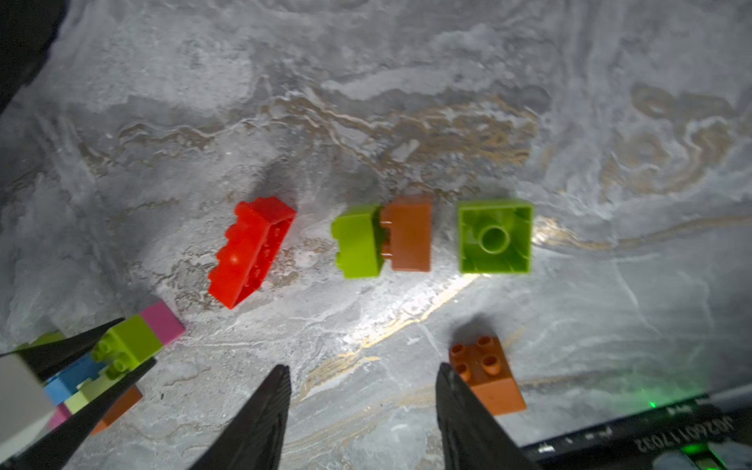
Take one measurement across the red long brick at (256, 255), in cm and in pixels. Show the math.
Actual size ≈ 3.1 cm
Edge pixels: (227, 241), (272, 263)
Apparent size = √((272 - 227)² + (263 - 241)²) = 50 px
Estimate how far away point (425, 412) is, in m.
0.186
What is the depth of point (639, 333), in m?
0.142
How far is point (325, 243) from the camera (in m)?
0.174
